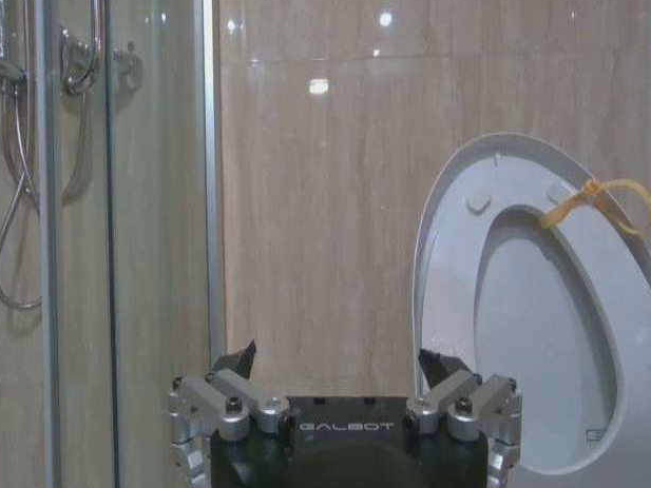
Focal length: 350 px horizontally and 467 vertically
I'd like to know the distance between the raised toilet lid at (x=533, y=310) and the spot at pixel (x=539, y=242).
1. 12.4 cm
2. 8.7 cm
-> 2
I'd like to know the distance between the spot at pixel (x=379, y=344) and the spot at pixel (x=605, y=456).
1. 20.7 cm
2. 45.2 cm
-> 2
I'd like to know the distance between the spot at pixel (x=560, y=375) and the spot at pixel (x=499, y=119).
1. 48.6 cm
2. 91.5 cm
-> 1
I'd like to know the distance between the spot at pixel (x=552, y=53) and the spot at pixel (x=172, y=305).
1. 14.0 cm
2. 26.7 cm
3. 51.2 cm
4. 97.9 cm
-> 4
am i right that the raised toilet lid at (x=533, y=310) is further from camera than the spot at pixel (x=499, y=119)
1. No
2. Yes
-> 1
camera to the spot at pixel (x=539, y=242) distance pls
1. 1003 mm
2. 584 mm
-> 2
